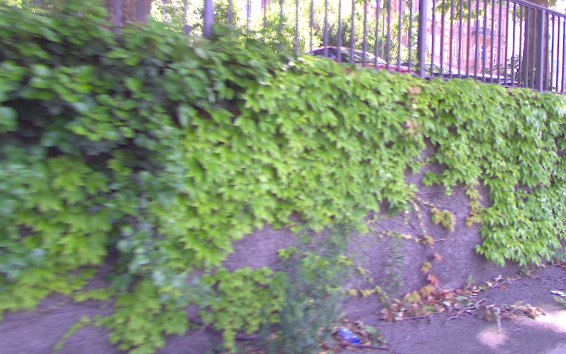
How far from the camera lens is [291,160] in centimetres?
340

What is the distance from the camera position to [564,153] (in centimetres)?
548

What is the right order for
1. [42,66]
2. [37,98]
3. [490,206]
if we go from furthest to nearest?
1. [490,206]
2. [42,66]
3. [37,98]

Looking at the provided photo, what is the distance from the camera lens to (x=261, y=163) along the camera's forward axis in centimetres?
320

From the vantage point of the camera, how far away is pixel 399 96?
3.94m

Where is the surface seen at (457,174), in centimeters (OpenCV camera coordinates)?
(148, -2, 425)

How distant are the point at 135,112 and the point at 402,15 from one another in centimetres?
249

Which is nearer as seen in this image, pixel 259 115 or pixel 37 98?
pixel 37 98

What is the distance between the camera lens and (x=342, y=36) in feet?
12.2

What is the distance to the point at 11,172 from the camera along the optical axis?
2174mm

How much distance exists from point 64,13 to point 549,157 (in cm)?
450

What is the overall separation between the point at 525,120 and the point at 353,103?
2.21 meters

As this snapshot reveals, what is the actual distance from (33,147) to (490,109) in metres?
3.57

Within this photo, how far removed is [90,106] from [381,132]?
6.61ft

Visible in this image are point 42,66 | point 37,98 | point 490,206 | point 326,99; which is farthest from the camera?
point 490,206

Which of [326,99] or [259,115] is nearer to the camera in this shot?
[259,115]

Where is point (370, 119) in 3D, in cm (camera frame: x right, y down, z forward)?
(63, -40, 363)

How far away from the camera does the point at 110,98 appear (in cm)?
251

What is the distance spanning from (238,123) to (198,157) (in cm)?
32

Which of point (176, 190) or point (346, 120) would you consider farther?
point (346, 120)

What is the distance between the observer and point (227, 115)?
10.4ft

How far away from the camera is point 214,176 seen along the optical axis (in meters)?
3.00

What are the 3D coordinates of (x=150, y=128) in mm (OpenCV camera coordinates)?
(-644, -232, 2604)
